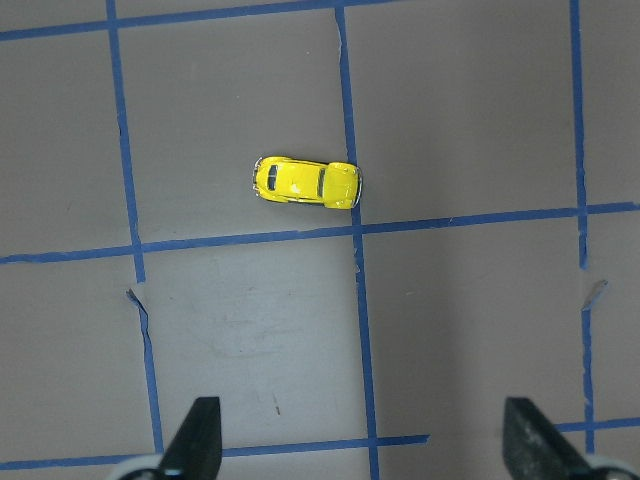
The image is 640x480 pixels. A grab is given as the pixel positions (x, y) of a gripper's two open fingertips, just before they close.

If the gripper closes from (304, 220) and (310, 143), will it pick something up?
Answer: Yes

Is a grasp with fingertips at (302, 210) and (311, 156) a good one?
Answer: Yes

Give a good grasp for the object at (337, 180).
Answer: [[304, 212], [310, 152]]

